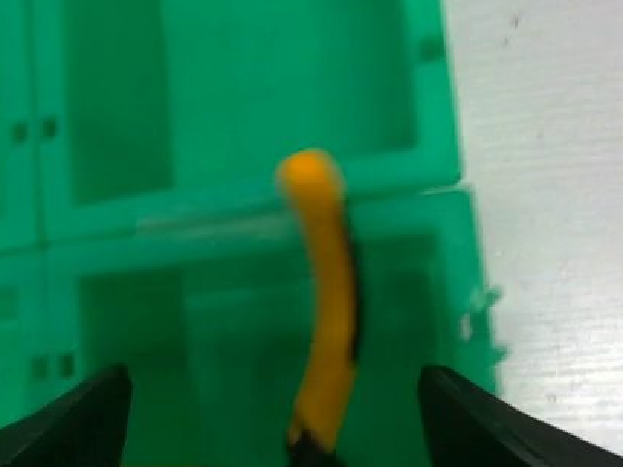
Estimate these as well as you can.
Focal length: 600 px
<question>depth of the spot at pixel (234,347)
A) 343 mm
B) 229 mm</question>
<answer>B</answer>
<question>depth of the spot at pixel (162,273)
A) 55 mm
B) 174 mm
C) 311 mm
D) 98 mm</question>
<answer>B</answer>
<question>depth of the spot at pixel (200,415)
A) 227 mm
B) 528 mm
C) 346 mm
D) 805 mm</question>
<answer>A</answer>
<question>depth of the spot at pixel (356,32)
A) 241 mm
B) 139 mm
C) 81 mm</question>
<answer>A</answer>
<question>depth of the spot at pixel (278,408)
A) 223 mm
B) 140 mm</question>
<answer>A</answer>
